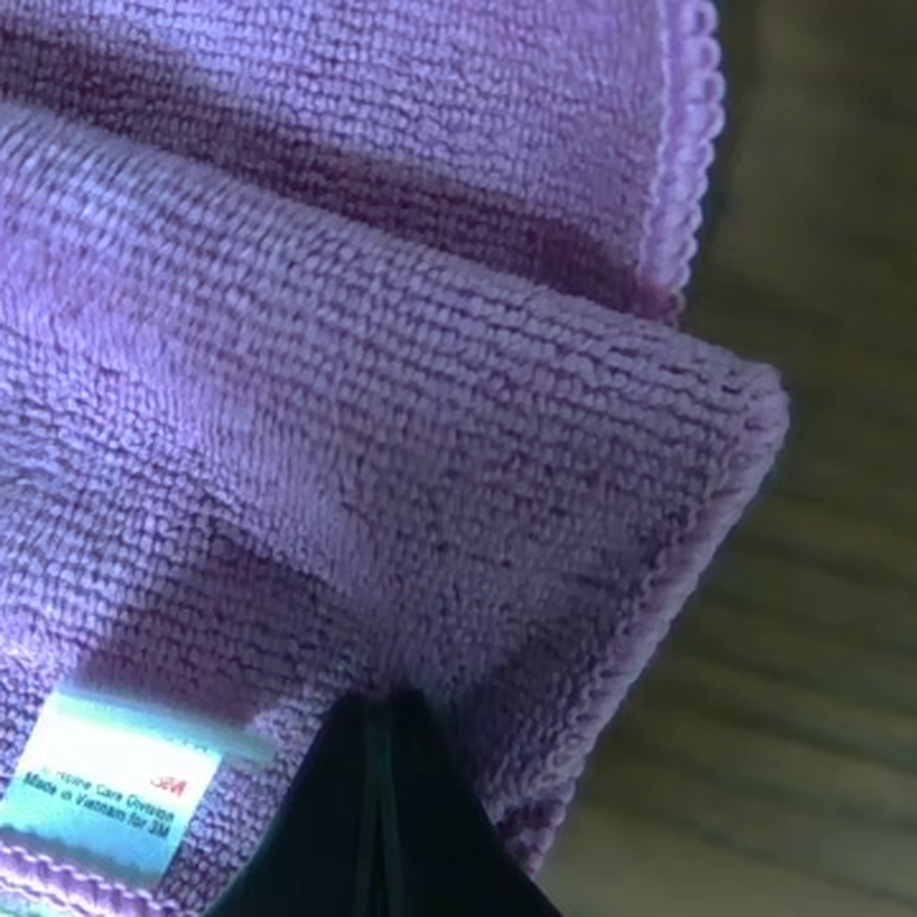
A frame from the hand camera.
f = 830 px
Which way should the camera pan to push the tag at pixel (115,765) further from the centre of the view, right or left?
right

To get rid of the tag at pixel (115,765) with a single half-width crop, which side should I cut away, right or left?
left

